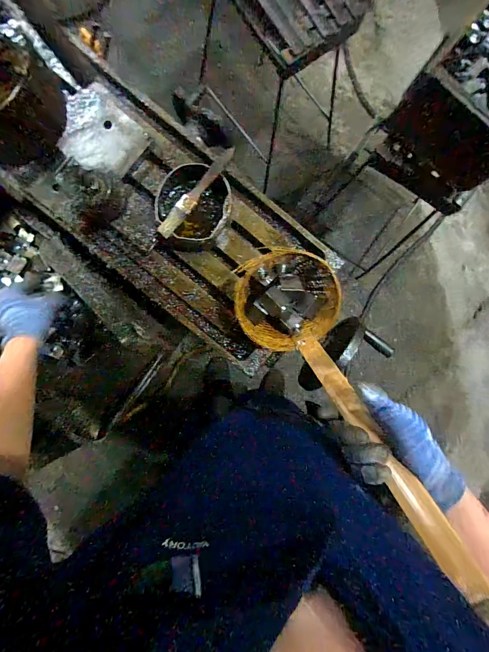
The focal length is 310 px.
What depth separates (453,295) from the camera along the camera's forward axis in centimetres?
155.1

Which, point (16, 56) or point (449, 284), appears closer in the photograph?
point (16, 56)

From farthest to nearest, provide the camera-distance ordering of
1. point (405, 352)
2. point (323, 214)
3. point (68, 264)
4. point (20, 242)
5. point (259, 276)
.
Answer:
point (405, 352)
point (323, 214)
point (20, 242)
point (68, 264)
point (259, 276)

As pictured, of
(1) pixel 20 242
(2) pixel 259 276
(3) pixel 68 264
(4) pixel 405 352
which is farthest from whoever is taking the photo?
(4) pixel 405 352

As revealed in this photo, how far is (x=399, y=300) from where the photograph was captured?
4.698ft

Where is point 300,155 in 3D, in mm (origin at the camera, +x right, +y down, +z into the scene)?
(264, -808, 1465)

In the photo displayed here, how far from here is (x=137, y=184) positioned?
0.471 m

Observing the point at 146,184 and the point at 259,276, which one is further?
the point at 146,184

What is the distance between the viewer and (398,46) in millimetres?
1460

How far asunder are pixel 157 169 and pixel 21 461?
44.7cm

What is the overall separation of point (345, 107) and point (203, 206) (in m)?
1.402

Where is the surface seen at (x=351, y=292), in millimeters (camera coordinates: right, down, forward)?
(479, -150, 1389)

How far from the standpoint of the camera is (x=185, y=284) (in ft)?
1.620

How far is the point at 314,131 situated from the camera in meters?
1.375

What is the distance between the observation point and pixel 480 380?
5.011 ft

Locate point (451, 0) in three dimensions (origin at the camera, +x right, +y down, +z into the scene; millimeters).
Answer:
(949, -1491, 1419)

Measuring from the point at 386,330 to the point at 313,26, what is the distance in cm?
115.6

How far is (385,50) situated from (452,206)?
4.143 ft

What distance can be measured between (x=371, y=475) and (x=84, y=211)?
1.668 feet

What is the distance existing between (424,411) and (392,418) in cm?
132.3

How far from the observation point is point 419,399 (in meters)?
1.433

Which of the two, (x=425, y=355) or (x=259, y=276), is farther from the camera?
(x=425, y=355)

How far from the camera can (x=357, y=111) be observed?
147.8 centimetres
